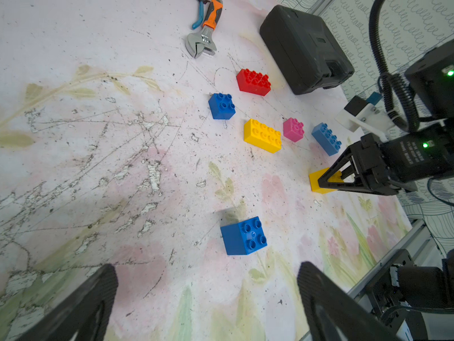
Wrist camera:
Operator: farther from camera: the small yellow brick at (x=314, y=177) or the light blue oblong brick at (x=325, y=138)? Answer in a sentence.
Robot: Of the pair the small yellow brick at (x=314, y=177) and the light blue oblong brick at (x=325, y=138), the one farther out is the light blue oblong brick.
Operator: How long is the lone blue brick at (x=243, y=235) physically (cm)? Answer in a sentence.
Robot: The overall length of the lone blue brick at (x=243, y=235) works out to 4.8 cm.
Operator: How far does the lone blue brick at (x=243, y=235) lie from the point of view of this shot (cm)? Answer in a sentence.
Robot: The depth at the lone blue brick at (x=243, y=235) is 20.5 cm.
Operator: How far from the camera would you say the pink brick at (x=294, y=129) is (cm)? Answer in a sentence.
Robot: The pink brick at (x=294, y=129) appears at a camera distance of 35.8 cm.
